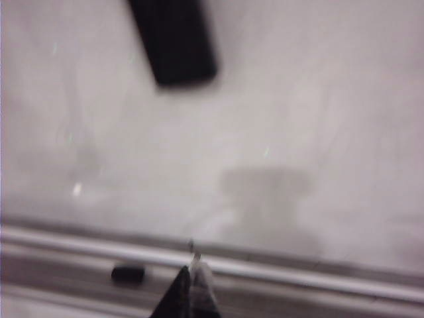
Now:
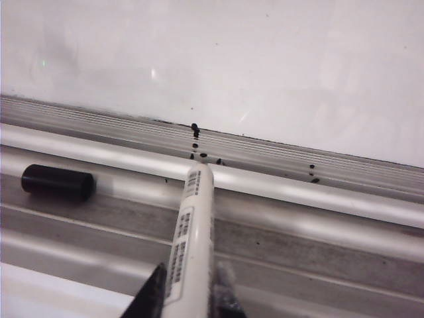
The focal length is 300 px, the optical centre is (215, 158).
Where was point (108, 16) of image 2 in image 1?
[142, 204]
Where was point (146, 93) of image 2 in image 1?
[161, 232]
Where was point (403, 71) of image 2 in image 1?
[270, 224]
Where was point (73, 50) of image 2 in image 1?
[126, 216]
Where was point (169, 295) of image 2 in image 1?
out of view
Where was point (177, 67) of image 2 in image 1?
[175, 222]
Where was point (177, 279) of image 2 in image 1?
out of view
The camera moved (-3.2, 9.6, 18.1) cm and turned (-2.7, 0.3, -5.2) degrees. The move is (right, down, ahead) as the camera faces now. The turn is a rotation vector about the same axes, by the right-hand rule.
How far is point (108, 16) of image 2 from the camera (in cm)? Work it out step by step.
Same point in image 1: (142, 204)
Lens distortion: small
With the camera's turn undone = (142, 204) rotated by (2.7, -0.3, 5.2) degrees = (138, 183)
Parallax in y = 183 − 16 = 167 px
Pixels from centre = 183 − 158 = 25 px
Depth = (focal length × move down − pixels from centre × move ahead) / parallax = (300 × 9.6 − 25 × 18.1) / 167 = (2880 − 452.5) / 167 = 2427.5 / 167 = 14.5 cm
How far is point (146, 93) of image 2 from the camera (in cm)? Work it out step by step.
Same point in image 1: (161, 232)
Lens distortion: small
With the camera's turn undone = (161, 232) rotated by (2.7, -0.3, 5.2) degrees = (154, 212)
Parallax in y = 212 − 93 = 119 px
Pixels from centre = 212 − 158 = 54 px
Depth = (focal length × move down − pixels from centre × move ahead) / parallax = (300 × 9.6 − 54 × 18.1) / 119 = (2880 − 977.4) / 119 = 1902.6 / 119 = 16.0 cm
